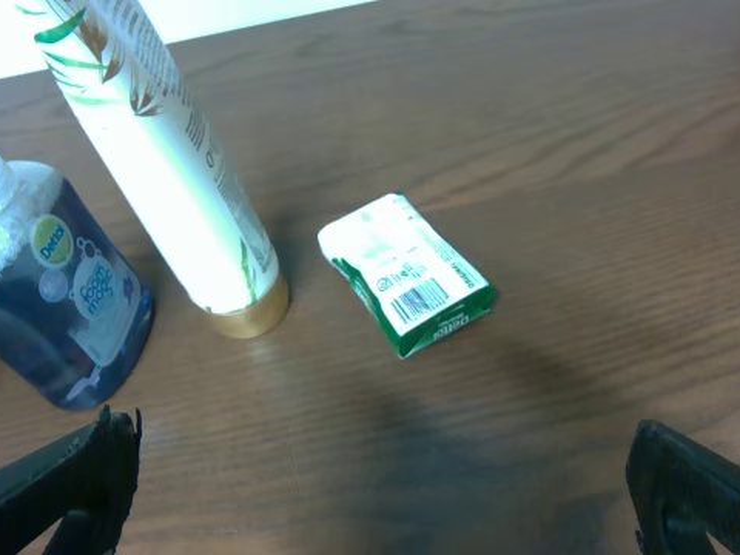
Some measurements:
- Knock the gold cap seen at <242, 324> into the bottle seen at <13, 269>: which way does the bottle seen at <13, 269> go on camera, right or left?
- left
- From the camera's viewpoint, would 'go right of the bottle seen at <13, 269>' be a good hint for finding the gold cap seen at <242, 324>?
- yes
